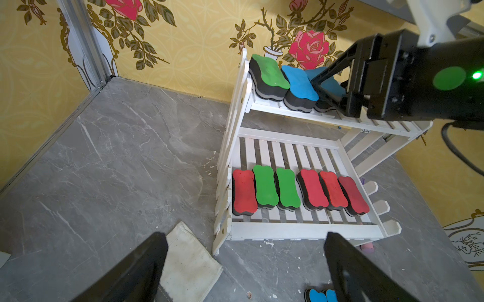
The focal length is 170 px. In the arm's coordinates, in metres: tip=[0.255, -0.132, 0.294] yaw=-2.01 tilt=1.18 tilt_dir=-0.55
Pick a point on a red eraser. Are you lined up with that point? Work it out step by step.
Red eraser: at (244, 201)
Going straight down, the gripper lands at: (204, 280)
Offset right in the picture ≈ 0.038 m
Offset up in the picture ≈ 0.083 m
Picture right, in the arm's axes = (cos(yaw), sin(yaw)) = (cos(-2.01), sin(-2.01)) = (-0.425, -0.905)
Picture up, in the arm's axes = (-sin(yaw), cos(yaw)) = (0.905, -0.425)
Move = offset right · picture right + offset up · picture up = 0.038 · (-0.425, -0.905) + 0.083 · (0.905, -0.425) = (0.059, -0.070) m
Target = tip + move = (0.255, -0.132) + (0.059, -0.070) = (0.314, -0.202) m
Length of the move = √(0.059² + (-0.070)²) = 0.092 m
Lined up (within 0.02 m)? 0.092 ≥ 0.02, so no
